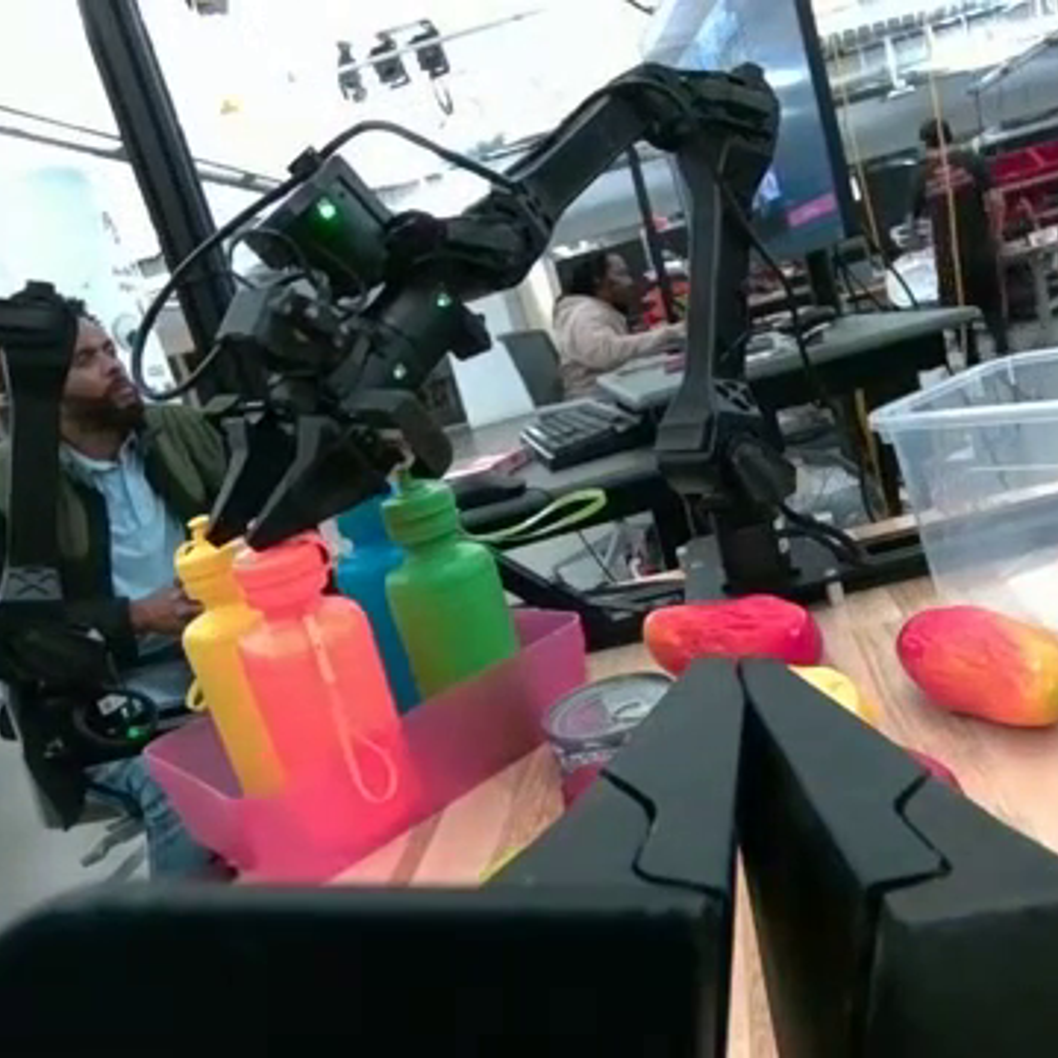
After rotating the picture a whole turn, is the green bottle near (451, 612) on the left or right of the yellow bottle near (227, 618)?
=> right
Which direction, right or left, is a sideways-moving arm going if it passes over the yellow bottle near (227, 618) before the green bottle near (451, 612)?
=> right
